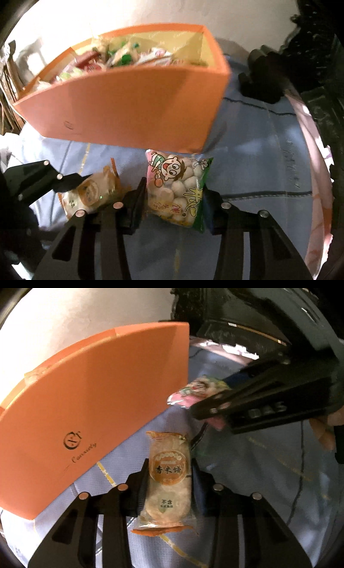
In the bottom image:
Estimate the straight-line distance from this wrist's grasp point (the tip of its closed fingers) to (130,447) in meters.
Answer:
0.08

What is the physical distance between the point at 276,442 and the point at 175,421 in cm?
18.5

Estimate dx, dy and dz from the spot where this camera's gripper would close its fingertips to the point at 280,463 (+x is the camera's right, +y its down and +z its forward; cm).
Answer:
(17.8, 1.8, 2.1)

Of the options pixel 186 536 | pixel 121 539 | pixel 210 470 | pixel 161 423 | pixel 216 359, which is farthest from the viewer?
pixel 216 359

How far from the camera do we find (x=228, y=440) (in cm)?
19.3

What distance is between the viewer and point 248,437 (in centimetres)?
19.2

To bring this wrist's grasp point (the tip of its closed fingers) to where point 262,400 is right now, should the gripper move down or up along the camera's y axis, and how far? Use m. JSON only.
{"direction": "up", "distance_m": 0.058}

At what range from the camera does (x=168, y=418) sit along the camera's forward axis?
0.21 metres

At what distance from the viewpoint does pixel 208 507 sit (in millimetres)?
66

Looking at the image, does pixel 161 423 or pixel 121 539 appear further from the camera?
pixel 161 423

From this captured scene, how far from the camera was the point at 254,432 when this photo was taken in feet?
0.64

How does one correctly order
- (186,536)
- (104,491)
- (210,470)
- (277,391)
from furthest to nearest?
(210,470), (104,491), (186,536), (277,391)

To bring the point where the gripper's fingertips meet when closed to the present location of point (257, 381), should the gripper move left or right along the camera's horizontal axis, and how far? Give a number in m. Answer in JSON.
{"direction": "right", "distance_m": 0.069}

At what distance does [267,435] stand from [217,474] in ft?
0.40

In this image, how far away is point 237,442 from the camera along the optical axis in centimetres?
18.9

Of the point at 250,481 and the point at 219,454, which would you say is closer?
the point at 250,481

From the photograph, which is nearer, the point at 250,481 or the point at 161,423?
the point at 250,481

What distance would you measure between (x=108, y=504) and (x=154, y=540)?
9.9 centimetres

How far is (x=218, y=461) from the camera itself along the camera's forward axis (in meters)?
0.17

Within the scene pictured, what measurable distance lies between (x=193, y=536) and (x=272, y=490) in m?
0.13

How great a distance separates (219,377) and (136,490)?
0.33 meters

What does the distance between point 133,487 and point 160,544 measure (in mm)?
95

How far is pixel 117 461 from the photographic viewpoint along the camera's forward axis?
0.550 ft

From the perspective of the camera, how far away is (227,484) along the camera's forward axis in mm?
152

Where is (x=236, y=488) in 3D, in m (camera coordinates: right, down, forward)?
(0.087, 0.076, 0.145)

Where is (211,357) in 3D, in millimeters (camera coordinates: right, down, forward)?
(139, -242, 379)

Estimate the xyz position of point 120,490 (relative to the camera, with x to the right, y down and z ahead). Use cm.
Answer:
(-3.2, 3.8, 7.5)
